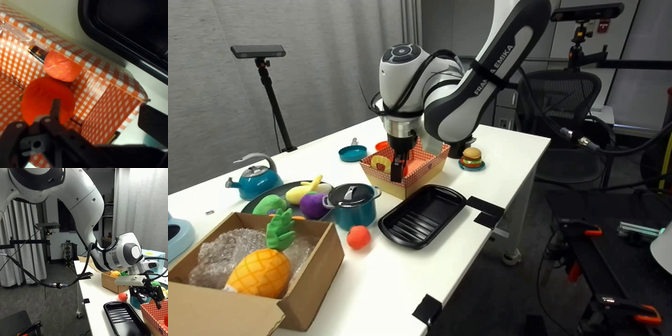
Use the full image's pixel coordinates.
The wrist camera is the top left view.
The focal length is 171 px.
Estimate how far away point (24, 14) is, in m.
0.261
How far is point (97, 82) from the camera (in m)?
0.261
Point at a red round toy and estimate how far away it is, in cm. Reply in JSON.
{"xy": [47, 98], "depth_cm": 23.4}
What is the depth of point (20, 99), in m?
0.300
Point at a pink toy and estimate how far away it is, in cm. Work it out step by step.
Position in the image: (62, 66)
Opposite edges: (45, 59), (76, 77)
Apparent size = sqrt((76 - 45)^2 + (77 - 59)^2) = 36 px
Physical size: about 4.8 cm
Distance from the camera = focal length * physical size / apparent size = 171 * 4.8 / 36 = 22.8 cm
